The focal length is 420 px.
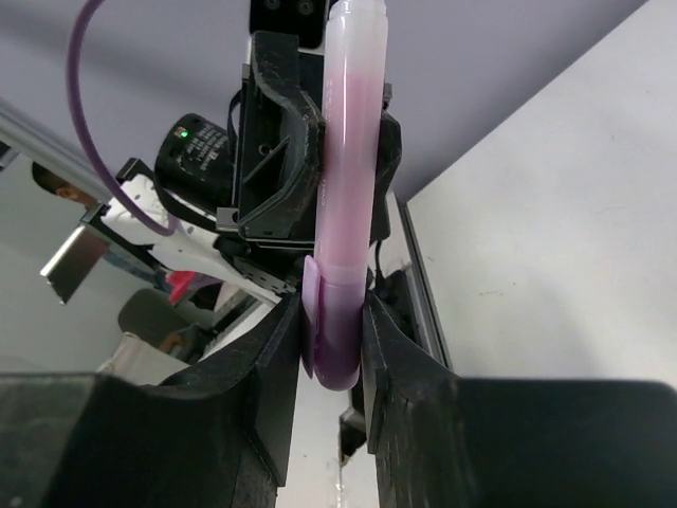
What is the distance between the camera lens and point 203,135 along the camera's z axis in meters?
0.264

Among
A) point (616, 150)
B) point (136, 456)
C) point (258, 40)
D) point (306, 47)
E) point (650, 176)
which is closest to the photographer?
point (136, 456)

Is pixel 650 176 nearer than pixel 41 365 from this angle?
Yes

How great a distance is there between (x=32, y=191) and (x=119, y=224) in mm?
2110

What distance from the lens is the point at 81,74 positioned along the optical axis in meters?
0.567

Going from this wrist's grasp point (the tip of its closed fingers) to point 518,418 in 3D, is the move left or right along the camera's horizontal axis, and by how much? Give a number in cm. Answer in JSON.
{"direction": "right", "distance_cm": 1.9}

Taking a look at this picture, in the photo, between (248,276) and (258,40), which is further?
(248,276)

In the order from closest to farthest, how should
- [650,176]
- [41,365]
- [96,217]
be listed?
[650,176], [96,217], [41,365]

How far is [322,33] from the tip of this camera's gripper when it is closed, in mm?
165

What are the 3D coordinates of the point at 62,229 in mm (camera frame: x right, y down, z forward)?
(-1516, -116, 2184)

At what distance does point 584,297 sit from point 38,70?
71.4 cm

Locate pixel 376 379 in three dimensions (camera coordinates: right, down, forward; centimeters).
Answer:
(0.5, 2.4, 7.7)

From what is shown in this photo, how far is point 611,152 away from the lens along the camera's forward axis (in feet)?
1.328

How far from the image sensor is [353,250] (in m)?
0.122

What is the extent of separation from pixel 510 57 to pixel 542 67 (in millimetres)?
52

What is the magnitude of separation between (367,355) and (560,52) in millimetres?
649

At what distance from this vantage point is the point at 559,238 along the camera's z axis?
393mm

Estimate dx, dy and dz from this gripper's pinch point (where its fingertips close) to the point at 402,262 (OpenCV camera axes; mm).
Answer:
(79, -3, 409)

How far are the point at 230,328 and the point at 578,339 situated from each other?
2.493 ft

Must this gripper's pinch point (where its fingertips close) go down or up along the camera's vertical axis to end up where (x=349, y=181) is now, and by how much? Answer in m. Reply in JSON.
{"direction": "up", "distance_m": 0.039}

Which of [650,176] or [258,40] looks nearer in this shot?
[258,40]

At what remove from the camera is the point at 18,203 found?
6.850 ft

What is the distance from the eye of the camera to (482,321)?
405 millimetres

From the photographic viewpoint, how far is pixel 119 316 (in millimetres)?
2497

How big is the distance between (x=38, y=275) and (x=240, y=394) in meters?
2.832

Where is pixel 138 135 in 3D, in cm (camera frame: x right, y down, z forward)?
(-31.7, -17.4, 62.3)

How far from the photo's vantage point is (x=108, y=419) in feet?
0.117
